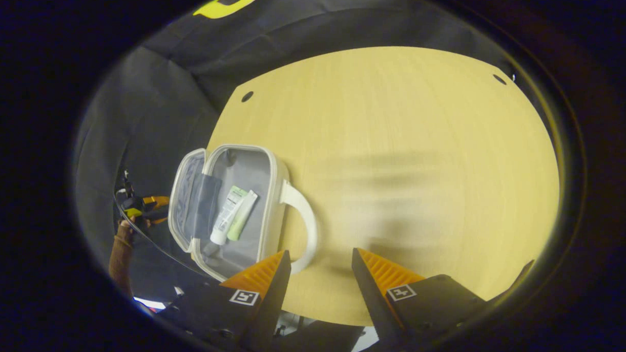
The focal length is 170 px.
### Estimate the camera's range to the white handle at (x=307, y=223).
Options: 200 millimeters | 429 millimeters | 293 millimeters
200 millimeters

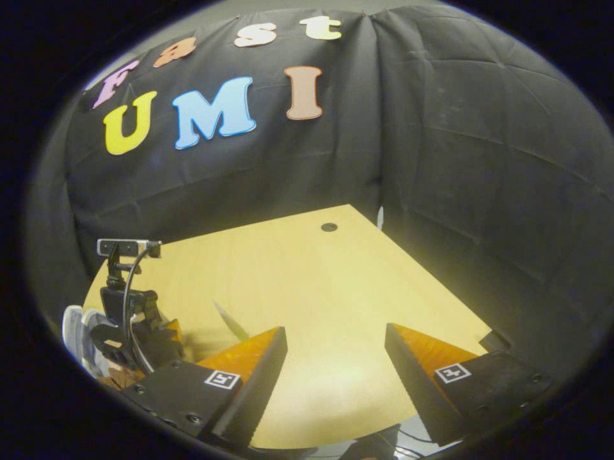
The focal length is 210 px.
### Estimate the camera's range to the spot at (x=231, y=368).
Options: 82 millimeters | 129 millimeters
82 millimeters

